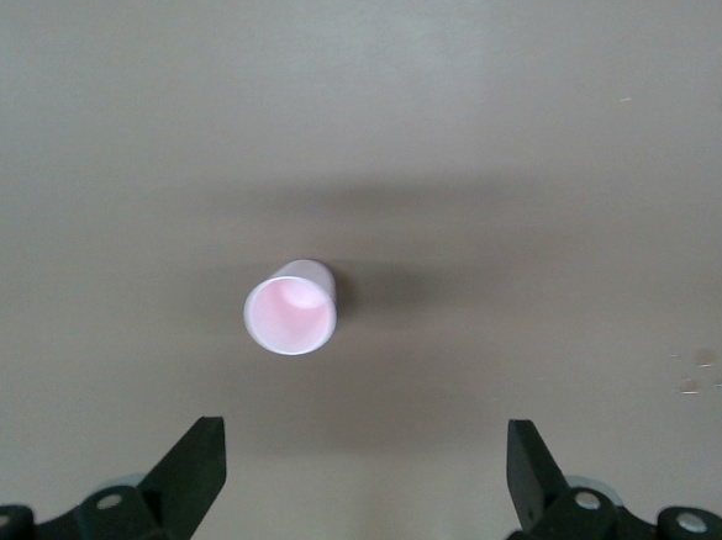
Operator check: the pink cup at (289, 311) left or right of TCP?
left

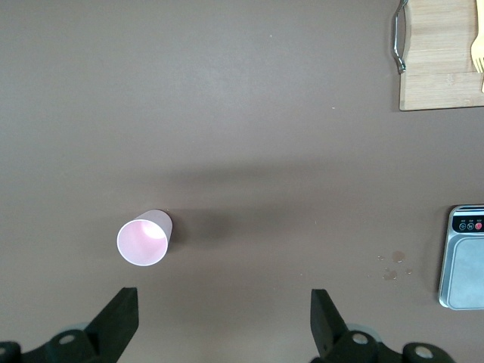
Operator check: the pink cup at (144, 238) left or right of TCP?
left

